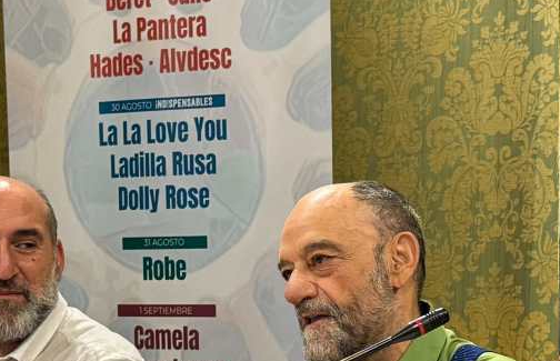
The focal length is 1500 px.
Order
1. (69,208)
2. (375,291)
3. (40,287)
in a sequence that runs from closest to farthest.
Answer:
(375,291)
(40,287)
(69,208)

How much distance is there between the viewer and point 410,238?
280 centimetres

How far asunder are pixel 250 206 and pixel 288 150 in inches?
6.8

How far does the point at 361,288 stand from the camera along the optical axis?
274 centimetres

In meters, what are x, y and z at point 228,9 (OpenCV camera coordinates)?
(-0.13, -0.43, 3.86)

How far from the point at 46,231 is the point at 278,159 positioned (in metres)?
0.63

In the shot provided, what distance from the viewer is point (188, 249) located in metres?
3.86

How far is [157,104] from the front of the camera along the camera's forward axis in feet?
13.0

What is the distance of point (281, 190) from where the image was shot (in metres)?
3.70

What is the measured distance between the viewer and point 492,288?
12.3 ft

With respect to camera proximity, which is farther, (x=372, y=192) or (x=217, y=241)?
(x=217, y=241)

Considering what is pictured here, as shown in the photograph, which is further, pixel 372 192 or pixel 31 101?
pixel 31 101

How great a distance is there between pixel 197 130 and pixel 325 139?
15.4 inches

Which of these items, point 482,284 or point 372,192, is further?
point 482,284

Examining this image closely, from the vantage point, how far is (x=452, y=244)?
3.84 meters

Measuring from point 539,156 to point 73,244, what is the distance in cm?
127

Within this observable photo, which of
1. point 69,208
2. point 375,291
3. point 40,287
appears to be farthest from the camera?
point 69,208

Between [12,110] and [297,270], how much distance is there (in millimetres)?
1666

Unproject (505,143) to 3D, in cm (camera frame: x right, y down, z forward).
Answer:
(57, -9, 377)

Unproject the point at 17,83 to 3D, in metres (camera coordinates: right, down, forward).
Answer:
(-0.72, -0.26, 4.21)

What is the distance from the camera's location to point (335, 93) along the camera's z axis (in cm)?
414

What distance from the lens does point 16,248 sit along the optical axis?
336 centimetres

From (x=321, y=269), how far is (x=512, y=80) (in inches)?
47.4
